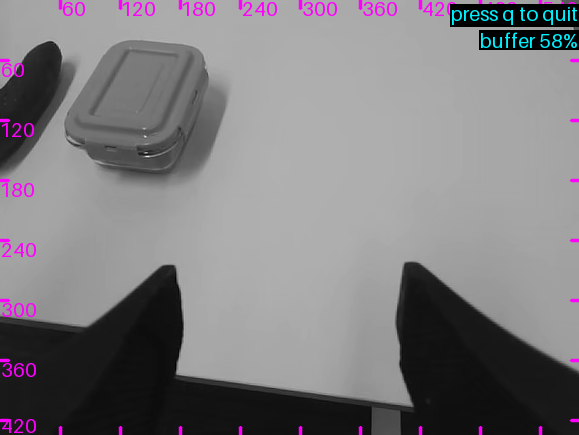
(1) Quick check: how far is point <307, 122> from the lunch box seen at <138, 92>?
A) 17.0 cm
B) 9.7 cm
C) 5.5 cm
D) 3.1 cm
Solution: A) 17.0 cm
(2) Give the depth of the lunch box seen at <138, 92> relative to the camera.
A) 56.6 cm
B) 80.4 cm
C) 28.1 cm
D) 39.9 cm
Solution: D) 39.9 cm
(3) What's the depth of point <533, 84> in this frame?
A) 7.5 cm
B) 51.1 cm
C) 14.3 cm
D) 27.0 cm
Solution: B) 51.1 cm
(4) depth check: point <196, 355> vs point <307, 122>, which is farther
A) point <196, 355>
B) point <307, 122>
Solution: B) point <307, 122>
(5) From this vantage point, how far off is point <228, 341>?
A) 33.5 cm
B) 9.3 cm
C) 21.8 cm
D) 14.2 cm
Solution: A) 33.5 cm
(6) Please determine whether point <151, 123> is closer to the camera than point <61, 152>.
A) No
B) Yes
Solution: B) Yes
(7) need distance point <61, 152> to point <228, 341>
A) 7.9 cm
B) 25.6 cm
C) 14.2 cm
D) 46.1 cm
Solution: B) 25.6 cm
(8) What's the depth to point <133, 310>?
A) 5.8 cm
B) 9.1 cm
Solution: B) 9.1 cm
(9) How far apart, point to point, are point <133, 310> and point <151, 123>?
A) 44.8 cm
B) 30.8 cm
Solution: B) 30.8 cm
